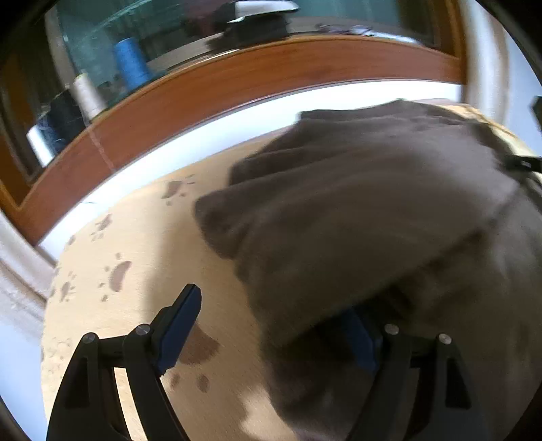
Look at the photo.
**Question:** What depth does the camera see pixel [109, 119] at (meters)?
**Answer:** About 0.241 m from the camera.

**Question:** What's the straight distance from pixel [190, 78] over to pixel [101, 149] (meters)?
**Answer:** My estimate is 0.206 m.

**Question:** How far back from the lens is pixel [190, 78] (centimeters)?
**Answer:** 25.6 cm, roughly.

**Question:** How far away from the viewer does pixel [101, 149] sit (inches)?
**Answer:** Estimated at 10.5 in.

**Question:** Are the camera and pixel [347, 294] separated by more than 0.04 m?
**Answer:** yes

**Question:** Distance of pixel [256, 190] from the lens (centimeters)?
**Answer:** 17.7 cm, roughly.

